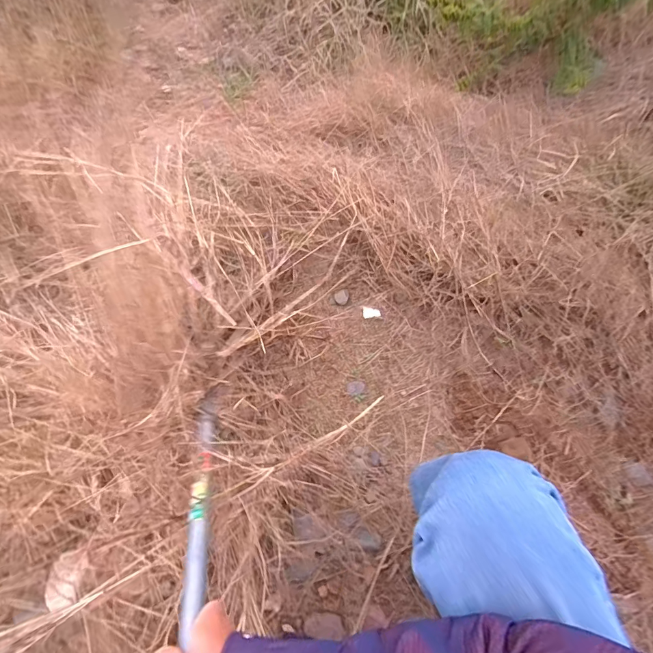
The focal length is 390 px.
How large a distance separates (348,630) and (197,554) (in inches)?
15.83

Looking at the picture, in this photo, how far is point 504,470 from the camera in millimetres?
361

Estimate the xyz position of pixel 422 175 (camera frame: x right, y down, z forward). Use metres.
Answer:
(0.257, -0.398, 1.057)

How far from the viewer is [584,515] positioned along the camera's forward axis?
761 mm

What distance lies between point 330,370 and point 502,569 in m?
0.64

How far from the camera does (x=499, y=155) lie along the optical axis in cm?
119.2

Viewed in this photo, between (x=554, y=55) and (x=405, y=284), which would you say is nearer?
(x=405, y=284)

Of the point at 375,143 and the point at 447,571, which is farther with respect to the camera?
the point at 375,143

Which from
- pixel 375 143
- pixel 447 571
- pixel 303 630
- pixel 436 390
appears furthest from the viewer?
pixel 375 143

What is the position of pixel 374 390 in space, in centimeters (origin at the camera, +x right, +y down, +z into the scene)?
(11.5, 15.2, 92.7)

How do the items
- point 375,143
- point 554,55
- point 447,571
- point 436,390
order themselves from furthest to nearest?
1. point 554,55
2. point 375,143
3. point 436,390
4. point 447,571

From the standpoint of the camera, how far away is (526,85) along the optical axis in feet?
4.75

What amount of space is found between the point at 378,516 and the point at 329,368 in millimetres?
345

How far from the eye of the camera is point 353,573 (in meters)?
0.71

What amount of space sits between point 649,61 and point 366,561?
2152 millimetres

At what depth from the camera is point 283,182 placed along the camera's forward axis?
1095 millimetres

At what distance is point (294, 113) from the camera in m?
1.43

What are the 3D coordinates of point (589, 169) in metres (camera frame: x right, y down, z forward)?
(0.729, -0.433, 1.098)

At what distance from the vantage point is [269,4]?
1.83 meters

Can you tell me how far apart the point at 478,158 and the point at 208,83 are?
46.62 inches

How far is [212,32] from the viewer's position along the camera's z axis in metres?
1.91

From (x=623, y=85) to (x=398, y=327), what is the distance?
143.2 cm
